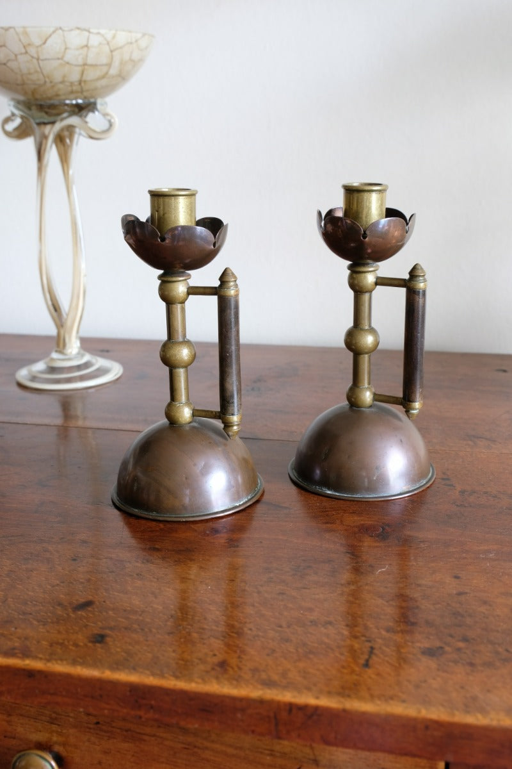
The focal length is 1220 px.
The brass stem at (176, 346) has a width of 2.5 centimetres.
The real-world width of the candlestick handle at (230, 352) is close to 1.5 centimetres.
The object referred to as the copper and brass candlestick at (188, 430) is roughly 24.9 centimetres long.
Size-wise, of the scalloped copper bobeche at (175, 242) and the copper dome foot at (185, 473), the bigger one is the copper dome foot.
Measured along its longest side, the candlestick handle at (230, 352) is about 12.8 centimetres.
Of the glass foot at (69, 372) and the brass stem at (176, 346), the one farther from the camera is the glass foot.
